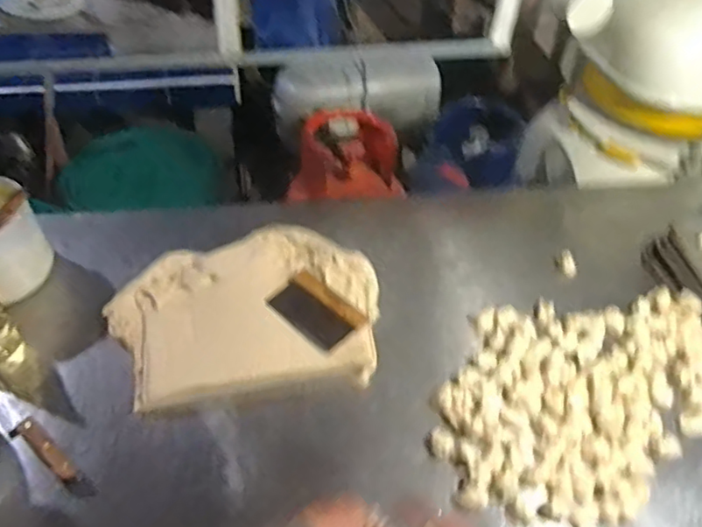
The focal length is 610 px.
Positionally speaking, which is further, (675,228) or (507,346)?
(675,228)

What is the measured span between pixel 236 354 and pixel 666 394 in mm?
659

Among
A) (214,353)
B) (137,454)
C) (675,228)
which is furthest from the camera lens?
(675,228)

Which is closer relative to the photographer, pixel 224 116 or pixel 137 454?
pixel 137 454

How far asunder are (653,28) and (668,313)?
0.690 m

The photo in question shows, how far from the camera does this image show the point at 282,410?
0.900 metres

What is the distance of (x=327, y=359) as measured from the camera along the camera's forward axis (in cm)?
93.9

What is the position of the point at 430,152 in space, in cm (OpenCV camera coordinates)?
(21.3, -29.7, 164.1)

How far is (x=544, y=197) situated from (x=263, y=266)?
676 millimetres

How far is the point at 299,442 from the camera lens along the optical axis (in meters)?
0.874

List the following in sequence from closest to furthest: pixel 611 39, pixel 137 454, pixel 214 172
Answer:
1. pixel 137 454
2. pixel 611 39
3. pixel 214 172

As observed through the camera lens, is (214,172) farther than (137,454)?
Yes

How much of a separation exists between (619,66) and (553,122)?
8.45 inches

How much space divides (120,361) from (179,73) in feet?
3.626

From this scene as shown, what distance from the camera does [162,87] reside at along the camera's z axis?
71.88 inches

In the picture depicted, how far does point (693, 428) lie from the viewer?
2.967 feet

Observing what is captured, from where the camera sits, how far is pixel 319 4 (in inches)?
68.91

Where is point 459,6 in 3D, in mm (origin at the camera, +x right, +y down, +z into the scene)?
(293, -691, 1644)

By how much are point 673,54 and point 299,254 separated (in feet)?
3.122

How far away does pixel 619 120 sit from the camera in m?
1.504

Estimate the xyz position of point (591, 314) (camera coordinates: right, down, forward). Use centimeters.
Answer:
(41.0, 8.7, 104.5)

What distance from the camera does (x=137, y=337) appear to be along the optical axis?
95.5cm

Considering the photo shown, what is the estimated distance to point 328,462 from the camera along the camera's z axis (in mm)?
852
